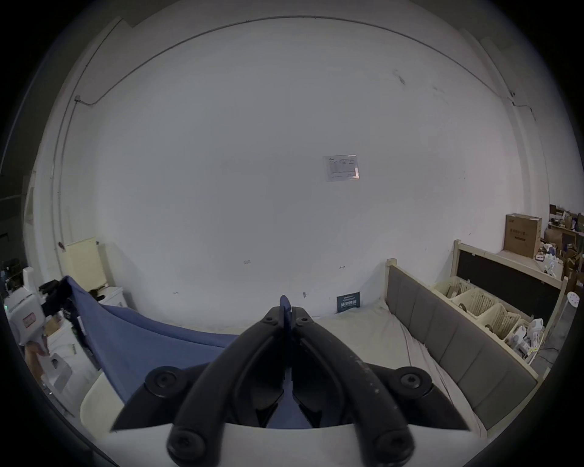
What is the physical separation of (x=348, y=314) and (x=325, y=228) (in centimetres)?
61.0

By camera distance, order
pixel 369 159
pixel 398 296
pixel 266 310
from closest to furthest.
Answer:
pixel 398 296 < pixel 369 159 < pixel 266 310

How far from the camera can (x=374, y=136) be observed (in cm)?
95.8

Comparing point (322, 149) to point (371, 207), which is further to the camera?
point (371, 207)

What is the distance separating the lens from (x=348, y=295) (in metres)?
1.128

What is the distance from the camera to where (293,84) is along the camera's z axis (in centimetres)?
87.6

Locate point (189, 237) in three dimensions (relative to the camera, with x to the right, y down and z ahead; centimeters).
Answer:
(-68.5, 2.4, 102.9)

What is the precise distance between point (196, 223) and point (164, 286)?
24.26 inches

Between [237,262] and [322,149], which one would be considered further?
[237,262]

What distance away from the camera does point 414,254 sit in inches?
43.55

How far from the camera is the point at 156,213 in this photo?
0.990m

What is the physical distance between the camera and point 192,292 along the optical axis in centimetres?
108.7

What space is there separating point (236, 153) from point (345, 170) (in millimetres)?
681

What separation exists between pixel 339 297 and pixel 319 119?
1198 millimetres

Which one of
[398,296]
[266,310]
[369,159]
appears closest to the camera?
[398,296]

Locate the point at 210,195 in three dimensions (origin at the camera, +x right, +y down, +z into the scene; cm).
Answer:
(-51.4, -24.2, 99.2)

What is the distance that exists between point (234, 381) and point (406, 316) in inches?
42.09

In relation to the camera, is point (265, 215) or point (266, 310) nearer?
point (265, 215)

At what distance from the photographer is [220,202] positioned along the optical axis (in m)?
1.002

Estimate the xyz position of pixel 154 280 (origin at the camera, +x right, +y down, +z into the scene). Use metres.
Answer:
(-1.112, 0.374, 1.068)

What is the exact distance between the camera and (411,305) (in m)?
0.736

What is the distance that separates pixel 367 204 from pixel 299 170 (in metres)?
0.487

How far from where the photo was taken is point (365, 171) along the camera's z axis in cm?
100.1
